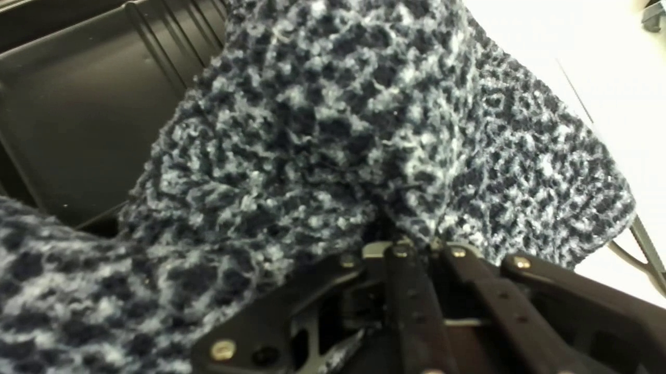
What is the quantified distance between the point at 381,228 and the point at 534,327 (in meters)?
0.064

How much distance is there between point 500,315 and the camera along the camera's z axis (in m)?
0.090

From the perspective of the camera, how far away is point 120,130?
0.784ft

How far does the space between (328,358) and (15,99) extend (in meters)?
0.245

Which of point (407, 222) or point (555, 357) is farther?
point (407, 222)

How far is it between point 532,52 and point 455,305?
282 millimetres

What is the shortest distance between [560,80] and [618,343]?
0.923 ft

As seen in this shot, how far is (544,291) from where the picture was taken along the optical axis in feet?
0.362

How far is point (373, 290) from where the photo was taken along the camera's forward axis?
12.2cm

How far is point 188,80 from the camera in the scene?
25.2cm

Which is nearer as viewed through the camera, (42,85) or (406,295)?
(406,295)

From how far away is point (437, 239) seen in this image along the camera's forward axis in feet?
0.456

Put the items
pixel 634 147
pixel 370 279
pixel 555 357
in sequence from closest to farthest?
pixel 555 357 → pixel 370 279 → pixel 634 147

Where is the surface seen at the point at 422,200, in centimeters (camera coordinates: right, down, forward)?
(3.0, 0.5, 13.1)

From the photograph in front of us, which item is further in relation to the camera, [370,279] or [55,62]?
[55,62]

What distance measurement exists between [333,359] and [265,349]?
0.035 meters

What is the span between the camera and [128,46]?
0.812 feet

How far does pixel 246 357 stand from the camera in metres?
0.084

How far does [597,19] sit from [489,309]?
1.171ft

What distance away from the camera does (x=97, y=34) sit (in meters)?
0.245

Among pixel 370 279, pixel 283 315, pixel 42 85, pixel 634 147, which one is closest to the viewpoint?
pixel 283 315

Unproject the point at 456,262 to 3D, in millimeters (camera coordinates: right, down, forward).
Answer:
(38, 24, 121)

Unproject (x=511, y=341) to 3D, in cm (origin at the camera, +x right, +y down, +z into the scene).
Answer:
(3.8, 3.3, 8.1)
